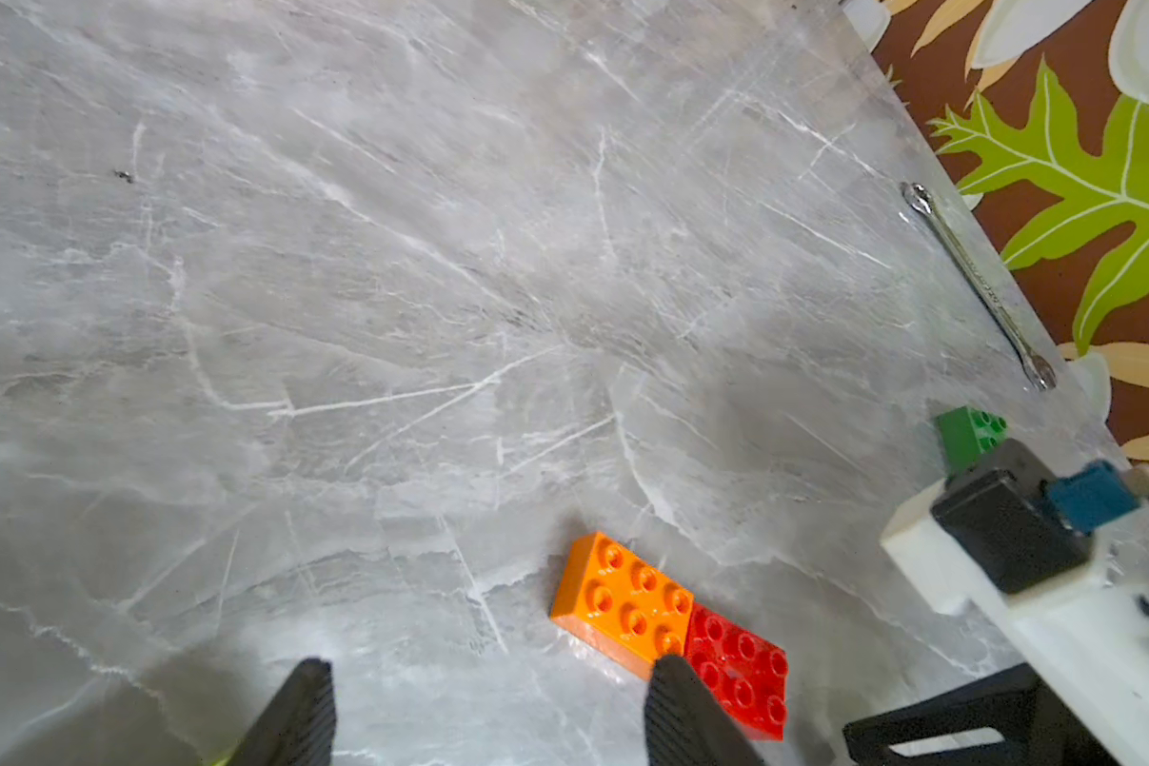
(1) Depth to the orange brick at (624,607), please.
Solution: Its depth is about 0.241 metres.
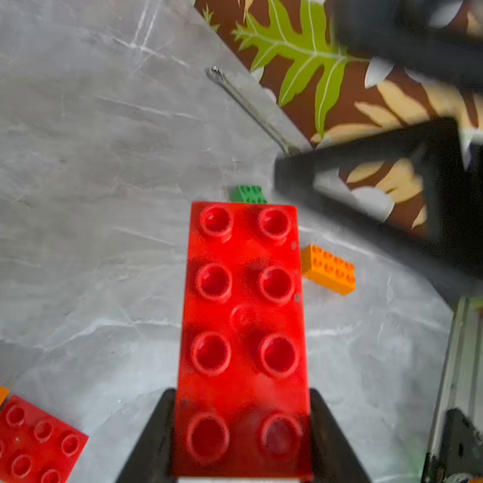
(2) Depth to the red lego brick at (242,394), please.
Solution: Its depth is about 0.080 metres.
